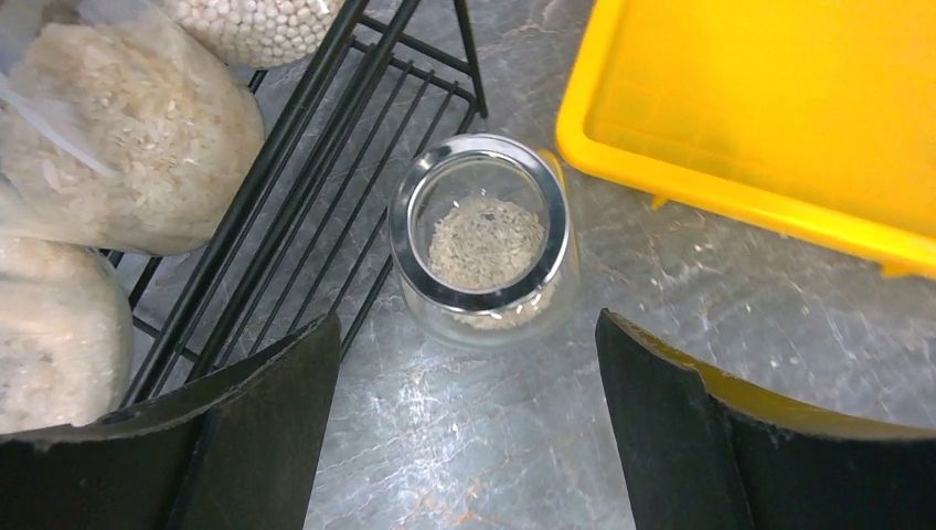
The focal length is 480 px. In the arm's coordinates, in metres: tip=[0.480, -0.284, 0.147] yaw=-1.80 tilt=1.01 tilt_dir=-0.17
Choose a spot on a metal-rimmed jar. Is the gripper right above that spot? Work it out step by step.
Metal-rimmed jar: at (482, 234)
Going straight down, the gripper lands at: (491, 328)
Error right in the picture ≈ -0.005 m
Error up in the picture ≈ 0.054 m
Picture right, in the arm's axes = (cos(yaw), sin(yaw)) = (cos(-1.80), sin(-1.80)) = (-0.227, -0.974)
Picture up, in the arm's axes = (-sin(yaw), cos(yaw)) = (0.974, -0.227)
Move = error right × picture right + error up × picture up = -0.005 × (-0.227, -0.974) + 0.054 × (0.974, -0.227) = (0.054, -0.007) m
Target = tip + move = (0.480, -0.284) + (0.054, -0.007) = (0.534, -0.291) m
Distance to move = √(0.054² + (-0.007)²) = 0.054 m
Lined up (within 0.02 m)? 0.054 ≥ 0.02, so no
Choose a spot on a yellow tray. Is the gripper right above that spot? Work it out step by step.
Yellow tray: at (748, 107)
Going straight down, the gripper lands at: (491, 328)
Error right in the picture ≈ 0.148 m
Error up in the picture ≈ 0.125 m
Picture right, in the arm's axes = (cos(yaw), sin(yaw)) = (cos(-1.80), sin(-1.80)) = (-0.227, -0.974)
Picture up, in the arm's axes = (-sin(yaw), cos(yaw)) = (0.974, -0.227)
Move = error right × picture right + error up × picture up = 0.148 × (-0.227, -0.974) + 0.125 × (0.974, -0.227) = (0.088, -0.173) m
Target = tip + move = (0.480, -0.284) + (0.088, -0.173) = (0.568, -0.457) m
Distance to move = √(0.088² + (-0.173)²) = 0.194 m
Lined up (within 0.02 m)? 0.194 ≥ 0.02, so no
